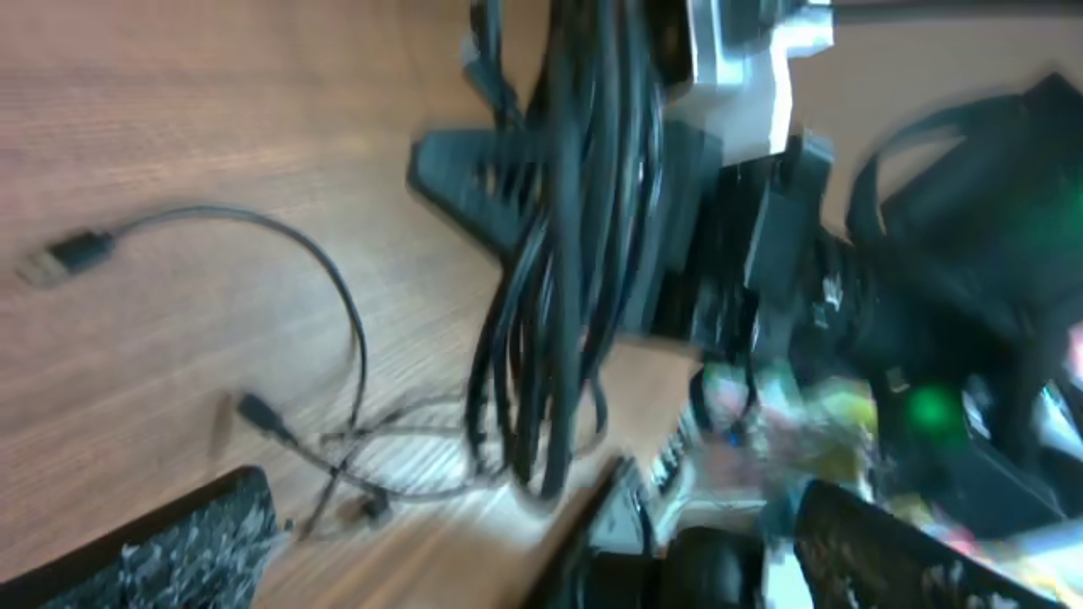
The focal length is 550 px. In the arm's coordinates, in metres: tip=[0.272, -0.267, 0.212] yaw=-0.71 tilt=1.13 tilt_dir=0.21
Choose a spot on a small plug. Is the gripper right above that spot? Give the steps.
Small plug: at (70, 256)
Where the gripper would land: (111, 496)
Error right in the image ~ -0.038 m
Error up in the image ~ 0.095 m
Image right, in the arm's axes = (cos(yaw), sin(yaw)) = (cos(-0.71), sin(-0.71)) = (0.758, -0.652)
Image up, in the arm's axes = (-sin(yaw), cos(yaw)) = (0.652, 0.758)
Move = error right * image right + error up * image up = -0.038 * (0.758, -0.652) + 0.095 * (0.652, 0.758) = (0.033, 0.097) m
New position = tip + move = (0.272, -0.267) + (0.033, 0.097) = (0.305, -0.170) m
Length of the move = sqrt(0.033**2 + 0.097**2) = 0.102 m
Lined up (within 0.02 m)? 0.102 >= 0.02, so no
